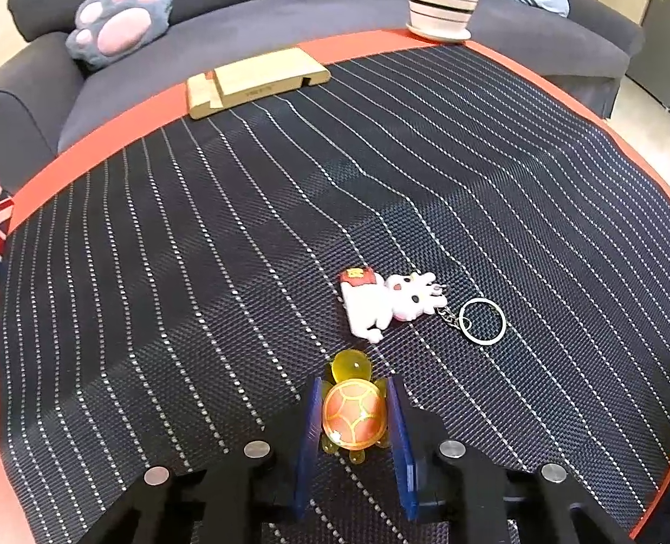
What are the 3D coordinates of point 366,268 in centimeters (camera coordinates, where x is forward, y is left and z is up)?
(15.2, -1.5, 0.2)

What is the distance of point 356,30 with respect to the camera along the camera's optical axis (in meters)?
0.51

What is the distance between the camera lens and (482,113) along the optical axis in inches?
9.71

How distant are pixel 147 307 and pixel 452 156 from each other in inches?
8.28

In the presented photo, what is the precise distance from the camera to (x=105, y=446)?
0.12 metres

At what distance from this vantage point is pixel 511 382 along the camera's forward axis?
0.13 meters

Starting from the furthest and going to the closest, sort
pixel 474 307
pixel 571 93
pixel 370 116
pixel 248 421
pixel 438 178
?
pixel 571 93 > pixel 370 116 > pixel 438 178 > pixel 474 307 > pixel 248 421

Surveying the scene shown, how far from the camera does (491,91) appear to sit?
27.3 centimetres

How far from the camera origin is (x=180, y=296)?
6.20 inches

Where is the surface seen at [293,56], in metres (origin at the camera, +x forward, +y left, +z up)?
(0.286, 0.044, 0.221)

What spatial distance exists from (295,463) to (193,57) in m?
0.60

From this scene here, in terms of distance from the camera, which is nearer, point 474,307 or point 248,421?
point 248,421

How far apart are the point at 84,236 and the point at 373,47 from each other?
1.157 ft

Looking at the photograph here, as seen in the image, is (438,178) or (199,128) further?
(199,128)

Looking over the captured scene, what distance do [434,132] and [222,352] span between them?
0.675 feet

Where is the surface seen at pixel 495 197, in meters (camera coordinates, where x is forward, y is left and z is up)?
(0.189, -0.099, 0.049)

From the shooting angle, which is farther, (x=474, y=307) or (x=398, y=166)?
(x=398, y=166)

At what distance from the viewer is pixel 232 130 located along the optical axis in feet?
0.78

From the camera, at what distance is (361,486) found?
112mm

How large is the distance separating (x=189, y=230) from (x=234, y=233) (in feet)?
0.10

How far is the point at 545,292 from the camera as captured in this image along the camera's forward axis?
0.509ft

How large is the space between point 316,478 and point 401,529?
4.1 centimetres

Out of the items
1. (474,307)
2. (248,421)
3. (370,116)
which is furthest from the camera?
(370,116)
